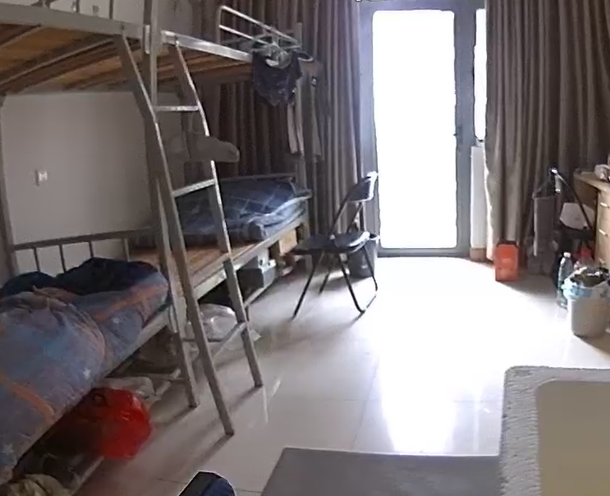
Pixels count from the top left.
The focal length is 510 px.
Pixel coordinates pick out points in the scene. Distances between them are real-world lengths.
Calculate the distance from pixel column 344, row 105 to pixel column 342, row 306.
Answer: That's roughly 151 centimetres.
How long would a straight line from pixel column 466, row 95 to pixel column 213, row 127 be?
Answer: Around 198 centimetres.
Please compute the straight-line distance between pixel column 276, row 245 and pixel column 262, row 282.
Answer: It comes to 33 centimetres.
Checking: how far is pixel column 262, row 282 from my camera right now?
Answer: Approximately 318 centimetres.
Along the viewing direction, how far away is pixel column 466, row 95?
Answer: Its depth is about 355 centimetres.
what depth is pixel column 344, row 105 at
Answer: Around 362 centimetres.
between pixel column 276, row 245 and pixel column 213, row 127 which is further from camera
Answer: Pixel column 213, row 127 sits farther back.
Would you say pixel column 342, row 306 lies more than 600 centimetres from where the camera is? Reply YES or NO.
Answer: NO.
